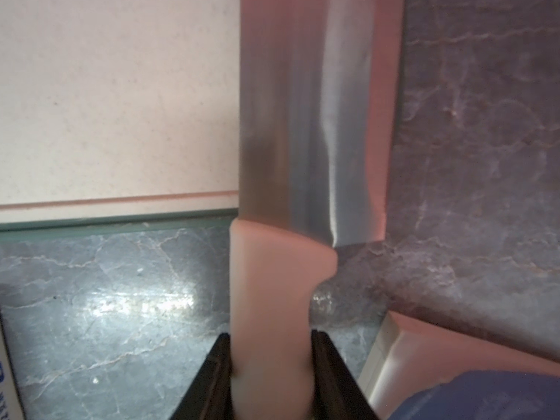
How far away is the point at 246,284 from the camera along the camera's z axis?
7.3cm

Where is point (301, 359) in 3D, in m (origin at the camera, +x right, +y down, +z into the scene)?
(0.006, 0.044, 0.078)

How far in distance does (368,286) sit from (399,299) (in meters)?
0.016

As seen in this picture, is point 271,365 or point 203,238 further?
point 203,238

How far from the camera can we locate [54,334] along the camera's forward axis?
0.101 meters

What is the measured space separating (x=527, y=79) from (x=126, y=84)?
15.4 cm

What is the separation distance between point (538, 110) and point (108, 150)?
170 mm

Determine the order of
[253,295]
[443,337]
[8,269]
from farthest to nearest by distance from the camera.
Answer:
[443,337] > [8,269] > [253,295]

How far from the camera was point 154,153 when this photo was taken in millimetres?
87

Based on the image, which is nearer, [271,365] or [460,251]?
[271,365]

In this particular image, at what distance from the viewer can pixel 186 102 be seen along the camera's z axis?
8.5 cm

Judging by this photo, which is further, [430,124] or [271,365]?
[430,124]

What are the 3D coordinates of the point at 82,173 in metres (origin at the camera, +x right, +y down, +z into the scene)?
(-0.069, -0.012, 0.084)

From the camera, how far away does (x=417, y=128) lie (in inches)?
4.06

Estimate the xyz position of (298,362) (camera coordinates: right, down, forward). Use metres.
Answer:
(0.006, 0.044, 0.078)

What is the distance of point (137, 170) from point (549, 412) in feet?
0.683

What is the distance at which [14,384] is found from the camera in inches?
4.06

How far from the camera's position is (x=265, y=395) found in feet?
0.252

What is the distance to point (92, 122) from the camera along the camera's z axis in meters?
0.082

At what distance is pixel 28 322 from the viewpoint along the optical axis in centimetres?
9.9

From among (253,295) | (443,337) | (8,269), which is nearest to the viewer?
(253,295)

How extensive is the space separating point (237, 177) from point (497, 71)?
0.112 m

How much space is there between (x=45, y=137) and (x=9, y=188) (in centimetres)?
2.1
